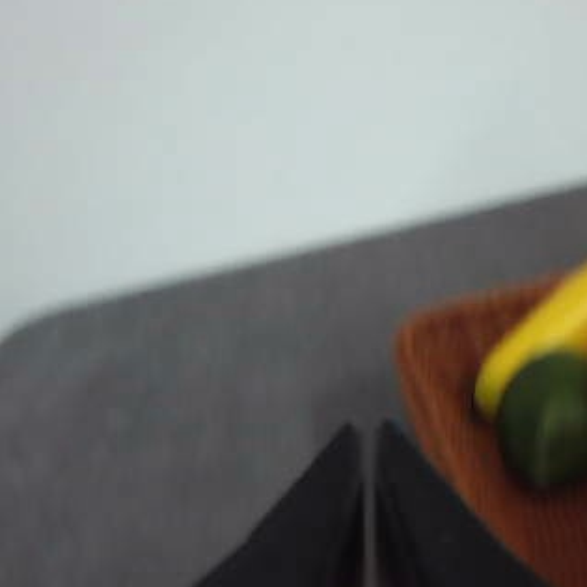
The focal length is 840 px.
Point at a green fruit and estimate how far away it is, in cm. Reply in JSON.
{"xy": [552, 420], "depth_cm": 40.1}
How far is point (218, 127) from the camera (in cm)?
72.2
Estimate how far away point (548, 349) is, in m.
0.437
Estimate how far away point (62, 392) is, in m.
0.638
